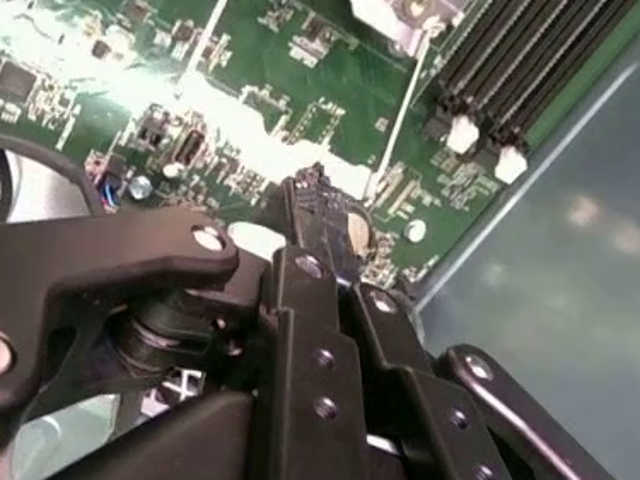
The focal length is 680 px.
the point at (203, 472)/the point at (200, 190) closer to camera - the point at (203, 472)
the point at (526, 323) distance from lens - 0.21m
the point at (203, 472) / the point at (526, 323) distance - 0.16m
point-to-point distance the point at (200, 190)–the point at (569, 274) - 0.12m
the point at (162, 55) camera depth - 0.21m
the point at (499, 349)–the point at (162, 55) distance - 0.14m
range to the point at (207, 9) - 0.21m
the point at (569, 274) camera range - 0.21m
